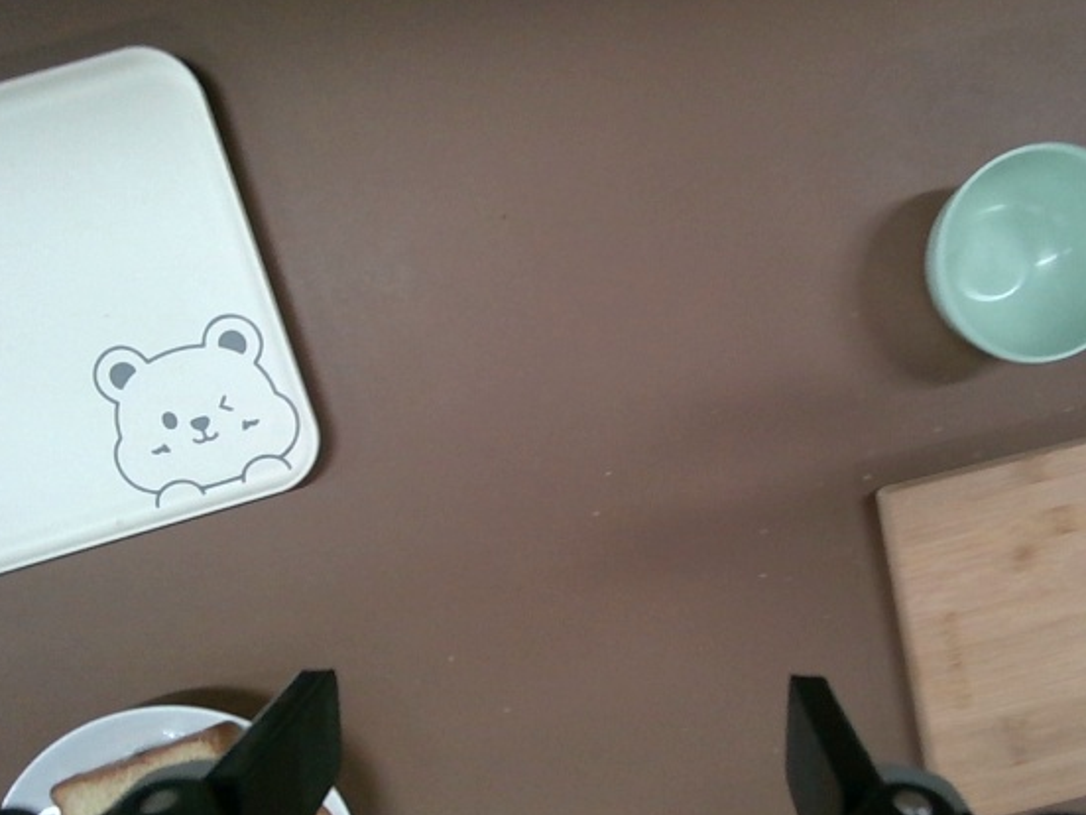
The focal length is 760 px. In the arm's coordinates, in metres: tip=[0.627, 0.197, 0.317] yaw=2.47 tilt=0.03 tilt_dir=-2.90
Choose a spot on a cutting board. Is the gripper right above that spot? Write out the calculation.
Cutting board: at (1069, 579)
Going straight down, the gripper lands at: (589, 464)
Gap right in the image ≈ 0.308 m
Gap up in the image ≈ -0.080 m
Image right, in the arm's axes = (cos(yaw), sin(yaw)) = (cos(2.47), sin(2.47)) = (-0.783, 0.622)
Image up, in the arm's axes = (-sin(yaw), cos(yaw)) = (-0.622, -0.783)
Move = gap right · image right + gap up · image up = 0.308 · (-0.783, 0.622) + (-0.080) · (-0.622, -0.783) = (-0.191, 0.254) m
Target = tip + move = (0.627, 0.197) + (-0.191, 0.254) = (0.436, 0.451) m
Length of the move = √((-0.191)² + 0.254²) = 0.318 m
Lined up (within 0.02 m)? 0.318 ≥ 0.02, so no
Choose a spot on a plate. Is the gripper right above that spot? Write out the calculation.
Plate: at (115, 737)
Going straight down, the gripper lands at: (589, 464)
Gap right in the image ≈ -0.293 m
Gap up in the image ≈ -0.158 m
Image right, in the arm's axes = (cos(yaw), sin(yaw)) = (cos(2.47), sin(2.47)) = (-0.783, 0.622)
Image up, in the arm's axes = (-sin(yaw), cos(yaw)) = (-0.622, -0.783)
Move = gap right · image right + gap up · image up = -0.293 · (-0.783, 0.622) + (-0.158) · (-0.622, -0.783) = (0.328, -0.059) m
Target = tip + move = (0.627, 0.197) + (0.328, -0.059) = (0.955, 0.138) m
Length of the move = √(0.328² + (-0.059)²) = 0.333 m
Lined up (within 0.02 m)? 0.333 ≥ 0.02, so no
